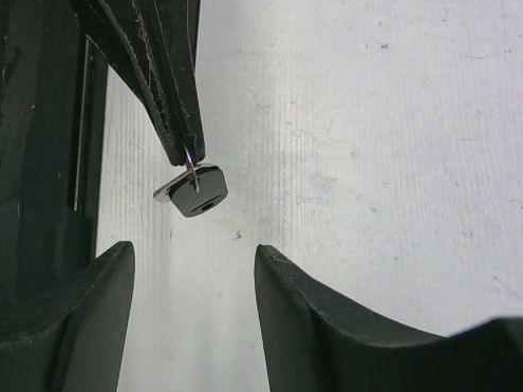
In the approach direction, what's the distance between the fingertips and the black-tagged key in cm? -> 1.9 centimeters.
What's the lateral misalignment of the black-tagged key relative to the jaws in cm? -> Left by 0.1 centimeters.
